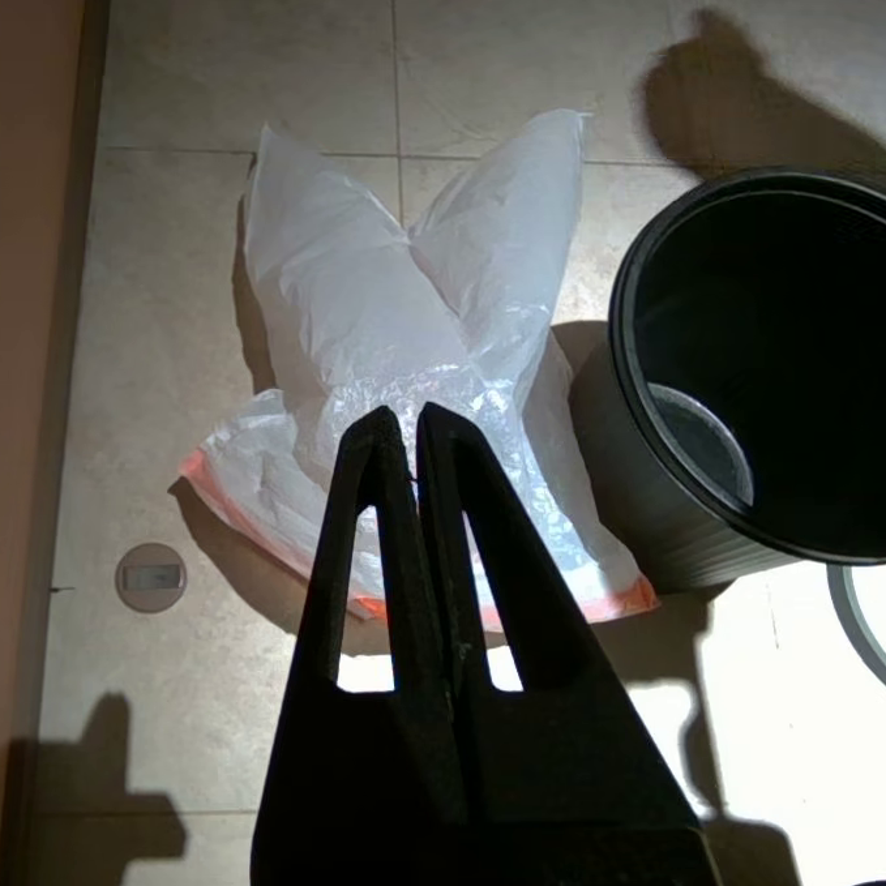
Q: What gripper opening do I need for the small round floor plate at (149, 577)? (in mm) Answer in JSON.
A: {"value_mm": 63}
Q: Let me know the depth of the small round floor plate at (149, 577). (in mm) Answer in JSON.
A: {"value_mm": 766}
